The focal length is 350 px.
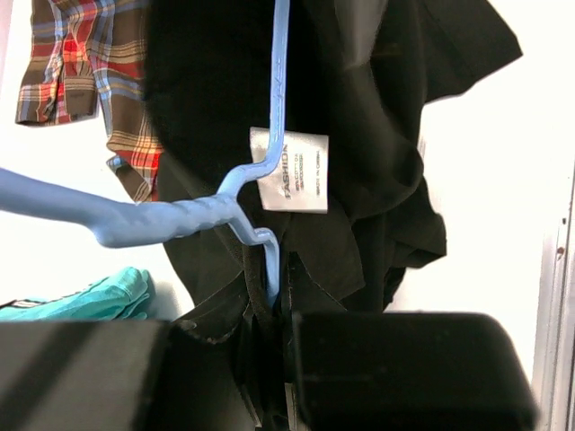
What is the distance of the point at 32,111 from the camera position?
18.63 inches

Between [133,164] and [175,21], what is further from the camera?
[133,164]

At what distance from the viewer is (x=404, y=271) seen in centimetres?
32.5

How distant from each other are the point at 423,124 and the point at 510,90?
78 mm

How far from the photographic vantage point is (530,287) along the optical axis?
29.6 centimetres

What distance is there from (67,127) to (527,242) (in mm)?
549

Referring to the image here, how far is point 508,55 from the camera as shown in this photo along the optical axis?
0.313 meters

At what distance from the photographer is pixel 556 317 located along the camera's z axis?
28.9cm

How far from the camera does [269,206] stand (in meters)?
0.120

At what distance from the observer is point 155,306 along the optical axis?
0.408 metres

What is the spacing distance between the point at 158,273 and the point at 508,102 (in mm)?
400

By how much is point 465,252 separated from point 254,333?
0.906ft

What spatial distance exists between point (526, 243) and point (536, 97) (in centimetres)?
12.9

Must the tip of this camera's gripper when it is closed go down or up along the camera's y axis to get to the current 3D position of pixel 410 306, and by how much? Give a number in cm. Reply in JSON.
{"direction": "down", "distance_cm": 6.4}

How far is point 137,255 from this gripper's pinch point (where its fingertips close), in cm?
32.5

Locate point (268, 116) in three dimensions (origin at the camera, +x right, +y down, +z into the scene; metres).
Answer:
(-0.007, -0.036, 0.121)

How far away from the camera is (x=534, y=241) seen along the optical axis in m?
0.297

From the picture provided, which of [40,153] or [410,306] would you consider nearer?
[410,306]

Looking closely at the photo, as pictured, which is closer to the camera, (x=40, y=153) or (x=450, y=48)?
(x=450, y=48)

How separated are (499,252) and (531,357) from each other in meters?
0.091

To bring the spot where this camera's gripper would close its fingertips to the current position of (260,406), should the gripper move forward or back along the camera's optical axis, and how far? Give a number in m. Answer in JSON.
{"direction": "back", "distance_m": 0.049}

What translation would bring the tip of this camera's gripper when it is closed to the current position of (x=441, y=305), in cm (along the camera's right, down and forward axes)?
(14.4, 6.1, 16.7)

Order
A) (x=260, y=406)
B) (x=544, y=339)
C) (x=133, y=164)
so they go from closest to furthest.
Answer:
(x=260, y=406), (x=544, y=339), (x=133, y=164)

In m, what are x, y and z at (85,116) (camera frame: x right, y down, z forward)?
(-0.268, -0.136, 0.455)

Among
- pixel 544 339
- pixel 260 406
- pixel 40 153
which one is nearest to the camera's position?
pixel 260 406

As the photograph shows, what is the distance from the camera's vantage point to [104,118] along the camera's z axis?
41.9 cm

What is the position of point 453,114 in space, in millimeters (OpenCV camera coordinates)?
(152, -98, 324)
